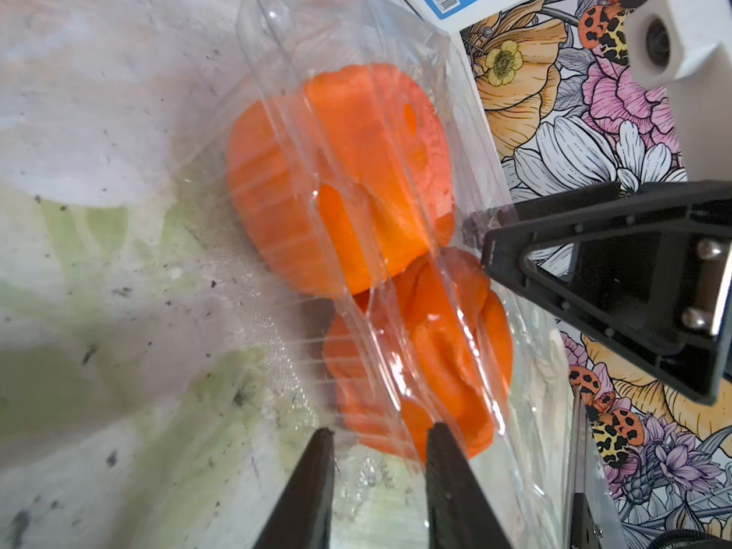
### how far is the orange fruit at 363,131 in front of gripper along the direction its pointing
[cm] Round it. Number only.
5

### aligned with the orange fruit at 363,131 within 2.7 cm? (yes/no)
no

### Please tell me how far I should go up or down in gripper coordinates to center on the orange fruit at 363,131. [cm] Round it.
6 up

